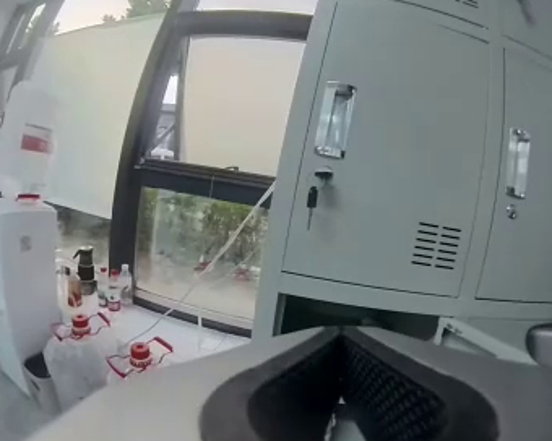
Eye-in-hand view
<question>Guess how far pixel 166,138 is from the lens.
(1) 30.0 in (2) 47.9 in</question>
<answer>(2) 47.9 in</answer>
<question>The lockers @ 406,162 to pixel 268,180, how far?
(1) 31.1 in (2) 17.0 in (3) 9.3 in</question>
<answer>(1) 31.1 in</answer>
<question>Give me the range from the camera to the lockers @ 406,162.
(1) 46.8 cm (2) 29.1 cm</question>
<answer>(2) 29.1 cm</answer>
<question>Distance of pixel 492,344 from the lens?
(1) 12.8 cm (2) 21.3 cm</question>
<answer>(2) 21.3 cm</answer>
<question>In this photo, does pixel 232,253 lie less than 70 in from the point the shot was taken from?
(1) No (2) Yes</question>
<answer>(2) Yes</answer>
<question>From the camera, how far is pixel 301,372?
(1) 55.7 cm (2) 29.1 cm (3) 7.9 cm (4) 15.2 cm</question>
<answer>(3) 7.9 cm</answer>
